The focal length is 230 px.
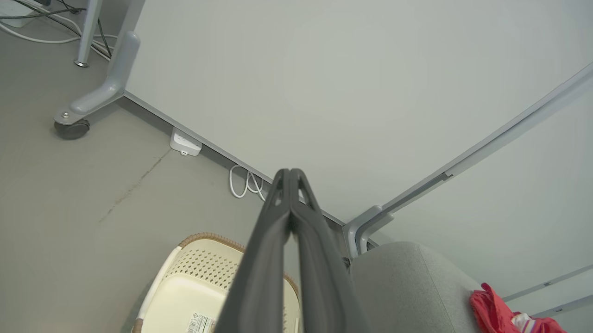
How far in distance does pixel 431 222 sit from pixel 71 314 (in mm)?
1102

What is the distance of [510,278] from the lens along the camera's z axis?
3.779ft

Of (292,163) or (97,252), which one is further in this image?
(292,163)

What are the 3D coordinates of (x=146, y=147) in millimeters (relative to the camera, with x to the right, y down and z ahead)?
(-437, -36, 657)

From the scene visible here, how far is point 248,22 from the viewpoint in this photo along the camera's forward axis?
533mm

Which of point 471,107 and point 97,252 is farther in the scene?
point 471,107

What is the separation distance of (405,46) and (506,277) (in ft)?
4.53

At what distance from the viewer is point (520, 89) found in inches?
23.67

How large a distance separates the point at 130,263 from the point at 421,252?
70.3cm

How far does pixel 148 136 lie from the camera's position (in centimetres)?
68.9

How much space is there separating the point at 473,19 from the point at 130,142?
3.086 ft

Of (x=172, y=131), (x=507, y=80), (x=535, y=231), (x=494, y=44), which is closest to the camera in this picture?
(x=494, y=44)

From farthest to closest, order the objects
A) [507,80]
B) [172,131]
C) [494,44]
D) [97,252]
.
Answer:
[172,131]
[507,80]
[494,44]
[97,252]

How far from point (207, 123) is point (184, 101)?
0.09 meters

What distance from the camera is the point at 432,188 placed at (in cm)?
81.7

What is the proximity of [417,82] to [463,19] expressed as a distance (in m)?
0.17

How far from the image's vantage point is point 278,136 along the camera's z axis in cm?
71.1

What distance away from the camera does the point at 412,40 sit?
0.54m

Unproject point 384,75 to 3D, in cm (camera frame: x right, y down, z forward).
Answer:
(23.5, -22.3, 59.4)

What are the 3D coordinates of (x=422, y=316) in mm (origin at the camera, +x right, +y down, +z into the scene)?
(278, 344, 481)

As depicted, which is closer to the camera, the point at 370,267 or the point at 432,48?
the point at 432,48

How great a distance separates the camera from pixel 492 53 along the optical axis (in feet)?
1.81

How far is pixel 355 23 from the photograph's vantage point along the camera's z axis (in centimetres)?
52.7
